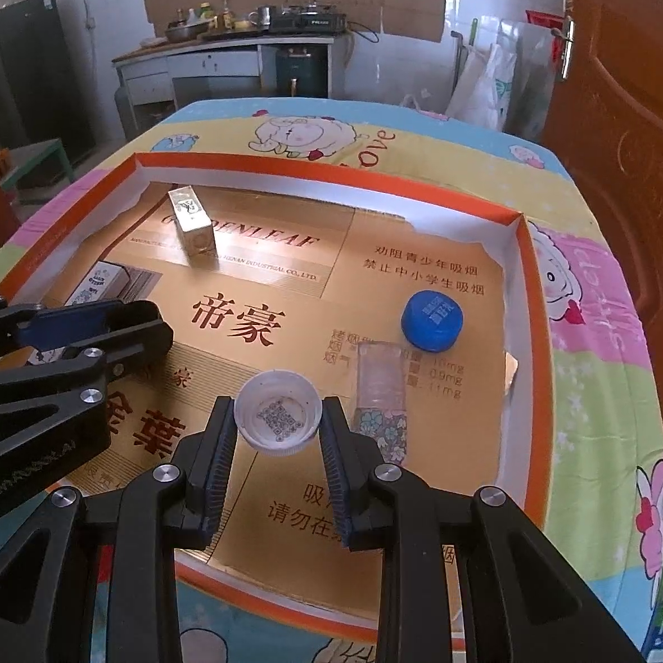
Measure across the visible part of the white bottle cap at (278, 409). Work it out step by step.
True span: about 3.0 cm
Edges: (278, 369), (278, 455)
Apparent span = 455 - 369 = 86 px
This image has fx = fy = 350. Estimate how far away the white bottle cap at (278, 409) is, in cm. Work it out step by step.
Distance from the camera = focal length * true span / apparent span = 350 * 3.0 / 86 = 12.2 cm
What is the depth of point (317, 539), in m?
0.111
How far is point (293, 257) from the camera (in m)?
0.199
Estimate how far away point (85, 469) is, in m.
0.130
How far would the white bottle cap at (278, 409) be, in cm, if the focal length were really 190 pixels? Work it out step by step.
Distance from the camera = focal length * true span / apparent span = 190 * 3.0 / 86 = 6.6 cm
